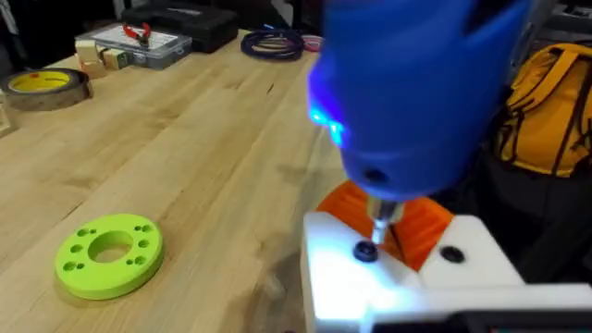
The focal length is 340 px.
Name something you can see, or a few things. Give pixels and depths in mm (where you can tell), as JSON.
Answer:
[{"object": "lime-green disc", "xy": [109, 254], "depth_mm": 326}, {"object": "dark screw", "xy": [365, 251]}, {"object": "screwdriver", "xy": [416, 83]}, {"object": "white holder", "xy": [399, 277]}]

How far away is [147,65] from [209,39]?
154 millimetres

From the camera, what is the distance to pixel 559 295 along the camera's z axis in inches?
3.92

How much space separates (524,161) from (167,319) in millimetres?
1179

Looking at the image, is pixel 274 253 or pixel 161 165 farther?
pixel 161 165

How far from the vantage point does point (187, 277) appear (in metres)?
0.315

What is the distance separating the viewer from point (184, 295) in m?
0.302

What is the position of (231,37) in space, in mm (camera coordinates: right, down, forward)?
(-158, -339, 862)

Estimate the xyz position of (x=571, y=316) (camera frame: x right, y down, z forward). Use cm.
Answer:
(8.9, 4.7, 10.8)

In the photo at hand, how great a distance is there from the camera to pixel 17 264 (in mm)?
310

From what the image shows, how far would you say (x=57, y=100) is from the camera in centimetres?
51.9

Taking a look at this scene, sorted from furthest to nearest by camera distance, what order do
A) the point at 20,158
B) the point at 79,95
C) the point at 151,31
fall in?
1. the point at 151,31
2. the point at 79,95
3. the point at 20,158

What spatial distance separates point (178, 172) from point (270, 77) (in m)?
0.348

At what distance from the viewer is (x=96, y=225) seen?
329 mm

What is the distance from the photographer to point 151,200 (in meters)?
0.390

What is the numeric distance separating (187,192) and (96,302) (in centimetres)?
15.1

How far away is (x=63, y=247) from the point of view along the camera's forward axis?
0.305m
